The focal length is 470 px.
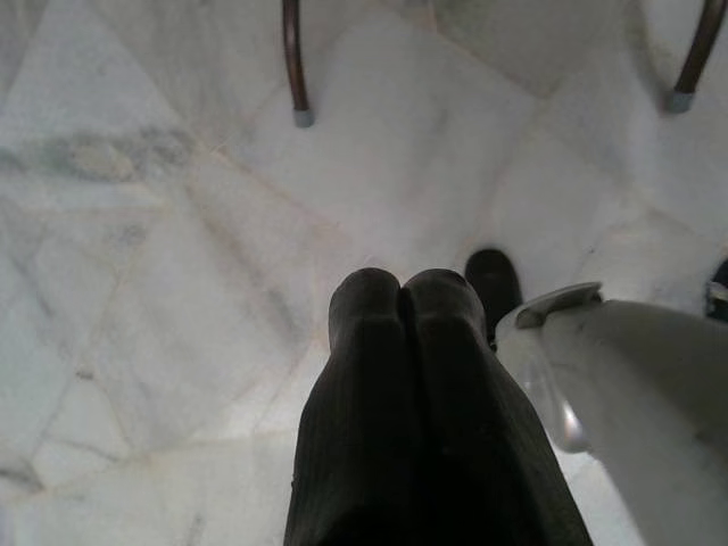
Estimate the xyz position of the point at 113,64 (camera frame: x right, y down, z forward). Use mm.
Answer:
(-370, -303, 671)

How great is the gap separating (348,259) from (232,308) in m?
0.189

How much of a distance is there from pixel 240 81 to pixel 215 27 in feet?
0.275

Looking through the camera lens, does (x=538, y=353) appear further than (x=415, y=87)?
No

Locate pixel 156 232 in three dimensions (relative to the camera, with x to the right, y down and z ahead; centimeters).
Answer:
(-31.2, -5.9, 68.4)

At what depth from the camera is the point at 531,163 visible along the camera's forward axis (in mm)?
592

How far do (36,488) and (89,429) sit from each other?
15.3 centimetres

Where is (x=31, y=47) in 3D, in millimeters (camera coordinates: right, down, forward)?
(-507, -340, 697)

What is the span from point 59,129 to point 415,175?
1.774 feet

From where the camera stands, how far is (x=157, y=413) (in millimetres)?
716

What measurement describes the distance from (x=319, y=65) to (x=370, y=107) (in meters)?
0.090

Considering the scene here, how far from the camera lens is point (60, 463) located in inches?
29.77

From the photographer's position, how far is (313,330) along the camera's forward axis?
0.661m

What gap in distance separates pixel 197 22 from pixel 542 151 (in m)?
0.505

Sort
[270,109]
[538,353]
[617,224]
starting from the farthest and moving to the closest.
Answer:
1. [270,109]
2. [617,224]
3. [538,353]

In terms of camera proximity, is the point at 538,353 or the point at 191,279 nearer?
the point at 538,353

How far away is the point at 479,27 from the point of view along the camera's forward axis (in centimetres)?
58.6

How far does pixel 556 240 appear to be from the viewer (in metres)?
0.596

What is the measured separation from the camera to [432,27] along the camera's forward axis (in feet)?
1.948

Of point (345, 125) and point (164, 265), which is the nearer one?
point (345, 125)

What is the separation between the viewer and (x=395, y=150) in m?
0.616

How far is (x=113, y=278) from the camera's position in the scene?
0.704m

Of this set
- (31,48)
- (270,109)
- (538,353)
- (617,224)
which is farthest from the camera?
(31,48)
